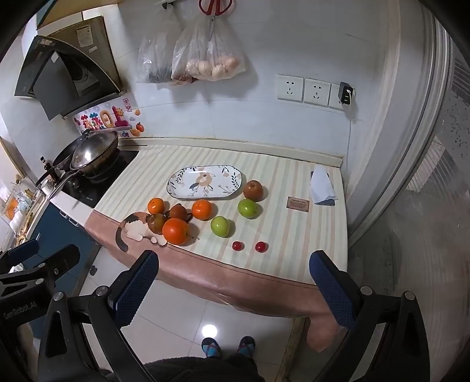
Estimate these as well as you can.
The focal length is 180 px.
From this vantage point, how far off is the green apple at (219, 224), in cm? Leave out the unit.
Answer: 49.5
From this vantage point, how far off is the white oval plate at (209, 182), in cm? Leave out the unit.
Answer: 65.8
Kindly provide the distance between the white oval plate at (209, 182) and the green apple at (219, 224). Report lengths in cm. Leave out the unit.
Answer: 21.6
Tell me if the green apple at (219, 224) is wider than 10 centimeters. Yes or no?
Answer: no
